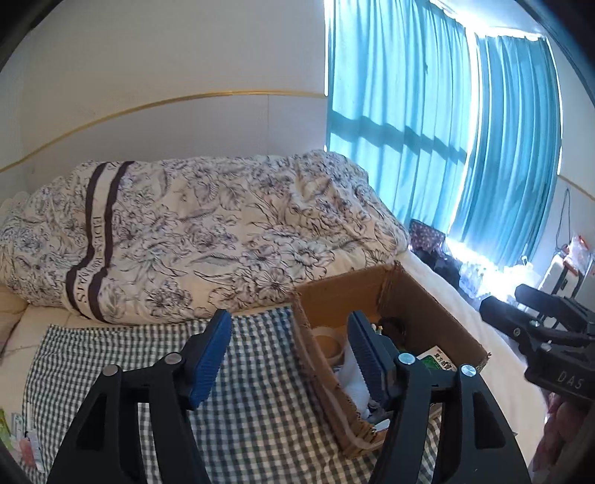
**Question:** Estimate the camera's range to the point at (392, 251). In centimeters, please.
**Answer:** Approximately 58.6 centimeters.

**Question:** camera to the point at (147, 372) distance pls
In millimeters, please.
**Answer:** Approximately 71 millimeters.

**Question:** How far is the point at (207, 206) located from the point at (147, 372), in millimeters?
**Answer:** Approximately 676 millimeters.

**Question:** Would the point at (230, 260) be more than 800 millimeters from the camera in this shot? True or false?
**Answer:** False.

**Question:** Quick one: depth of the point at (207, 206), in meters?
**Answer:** Approximately 0.684 meters.

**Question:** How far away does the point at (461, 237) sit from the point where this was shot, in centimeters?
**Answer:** Approximately 187.5 centimeters.

